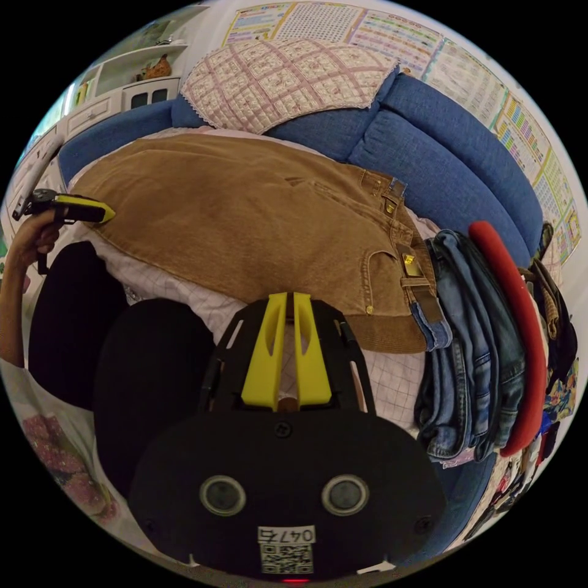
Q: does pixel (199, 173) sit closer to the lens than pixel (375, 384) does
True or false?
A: False
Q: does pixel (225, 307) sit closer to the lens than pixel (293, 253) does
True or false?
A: True
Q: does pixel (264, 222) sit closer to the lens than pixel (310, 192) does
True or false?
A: True
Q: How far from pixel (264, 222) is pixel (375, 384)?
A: Roughly 46.7cm
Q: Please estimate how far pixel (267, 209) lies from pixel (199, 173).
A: Roughly 33.0cm
